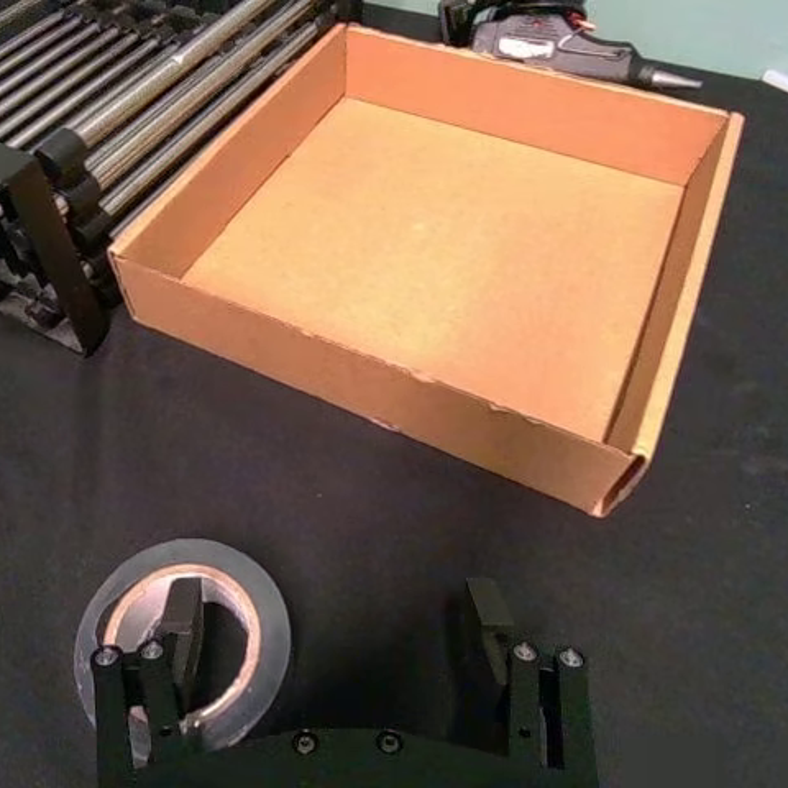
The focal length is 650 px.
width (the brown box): 8.0in.
